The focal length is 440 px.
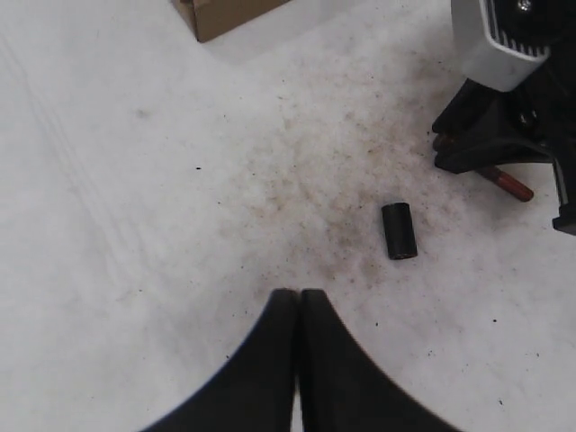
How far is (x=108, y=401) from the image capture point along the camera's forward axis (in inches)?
9.87

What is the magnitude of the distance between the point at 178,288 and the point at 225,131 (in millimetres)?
107

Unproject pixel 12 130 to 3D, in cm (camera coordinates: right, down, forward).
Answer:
(-18.0, -4.3, 29.1)

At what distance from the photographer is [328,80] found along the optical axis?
31.9 cm

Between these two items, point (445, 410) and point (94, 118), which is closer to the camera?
point (445, 410)

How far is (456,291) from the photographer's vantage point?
28.4 centimetres

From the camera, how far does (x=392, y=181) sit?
0.990 ft

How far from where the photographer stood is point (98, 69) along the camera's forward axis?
0.308m

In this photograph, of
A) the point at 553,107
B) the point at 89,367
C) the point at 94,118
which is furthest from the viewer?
the point at 94,118

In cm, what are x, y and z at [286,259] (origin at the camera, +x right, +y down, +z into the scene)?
(-0.1, 4.0, 28.1)

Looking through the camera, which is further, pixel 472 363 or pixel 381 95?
pixel 381 95

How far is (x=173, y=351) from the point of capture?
0.260 m

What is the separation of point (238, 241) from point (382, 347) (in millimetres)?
109

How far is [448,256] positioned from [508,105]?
0.105m

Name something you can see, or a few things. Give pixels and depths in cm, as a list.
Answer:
- sleeve (397,230): 27.8 cm

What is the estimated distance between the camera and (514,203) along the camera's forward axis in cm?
30.3

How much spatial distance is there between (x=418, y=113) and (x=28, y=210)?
0.871ft

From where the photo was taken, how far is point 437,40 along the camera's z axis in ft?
1.101
